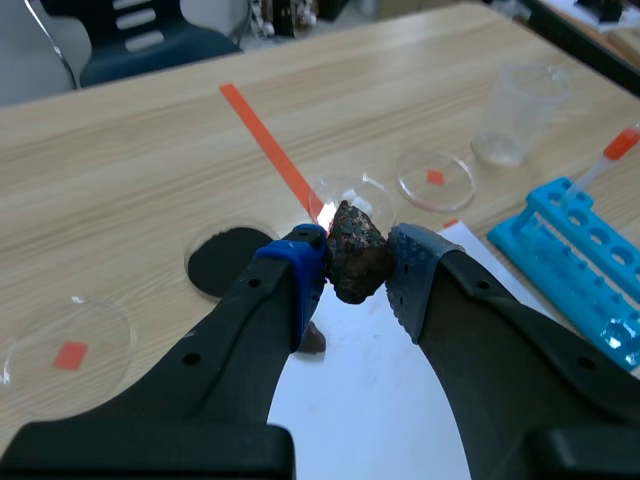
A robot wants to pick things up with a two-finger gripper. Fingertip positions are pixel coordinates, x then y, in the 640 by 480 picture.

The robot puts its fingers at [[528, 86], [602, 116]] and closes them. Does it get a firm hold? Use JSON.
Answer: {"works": false, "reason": "finger_hits_object"}

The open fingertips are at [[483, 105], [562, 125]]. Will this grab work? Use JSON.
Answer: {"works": true}

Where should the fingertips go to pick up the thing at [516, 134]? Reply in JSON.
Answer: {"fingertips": [[484, 86], [562, 118]]}

